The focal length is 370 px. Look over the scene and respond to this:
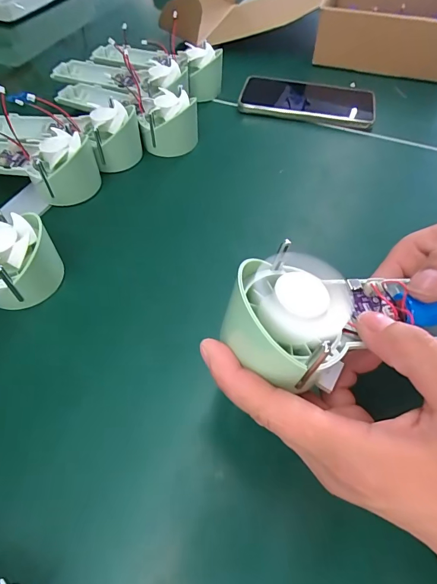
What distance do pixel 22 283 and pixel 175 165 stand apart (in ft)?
0.69

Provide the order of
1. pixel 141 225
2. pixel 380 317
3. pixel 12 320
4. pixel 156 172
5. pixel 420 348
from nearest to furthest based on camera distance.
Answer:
pixel 420 348, pixel 380 317, pixel 12 320, pixel 141 225, pixel 156 172

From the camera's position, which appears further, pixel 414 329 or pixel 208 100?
pixel 208 100

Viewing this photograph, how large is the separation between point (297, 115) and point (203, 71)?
4.92 inches

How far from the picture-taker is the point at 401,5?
598 millimetres

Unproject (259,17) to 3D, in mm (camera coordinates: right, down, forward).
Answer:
(75, -500, 683)

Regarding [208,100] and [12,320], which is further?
[208,100]

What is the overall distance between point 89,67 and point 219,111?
0.17 meters

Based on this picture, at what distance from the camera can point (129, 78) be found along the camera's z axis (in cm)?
44.8

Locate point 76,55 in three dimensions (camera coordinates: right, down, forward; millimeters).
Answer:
(-303, -504, 796)

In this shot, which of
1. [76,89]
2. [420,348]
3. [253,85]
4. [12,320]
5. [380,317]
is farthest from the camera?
[253,85]

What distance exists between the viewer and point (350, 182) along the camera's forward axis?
42.5 centimetres

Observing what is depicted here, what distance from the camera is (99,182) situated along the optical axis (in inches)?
14.98

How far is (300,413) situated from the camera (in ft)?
0.53

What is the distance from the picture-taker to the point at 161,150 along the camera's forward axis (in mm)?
404

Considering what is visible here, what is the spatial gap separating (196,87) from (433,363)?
0.44 metres

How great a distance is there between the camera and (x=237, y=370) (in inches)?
6.98

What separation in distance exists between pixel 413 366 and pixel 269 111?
1.280ft

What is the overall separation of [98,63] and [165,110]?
0.17m

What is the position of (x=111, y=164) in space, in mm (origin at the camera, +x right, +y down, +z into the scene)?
(-110, -131, 385)

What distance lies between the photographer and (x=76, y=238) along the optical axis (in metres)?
0.33

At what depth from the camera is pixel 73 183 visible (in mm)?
349

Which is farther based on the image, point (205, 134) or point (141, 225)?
point (205, 134)
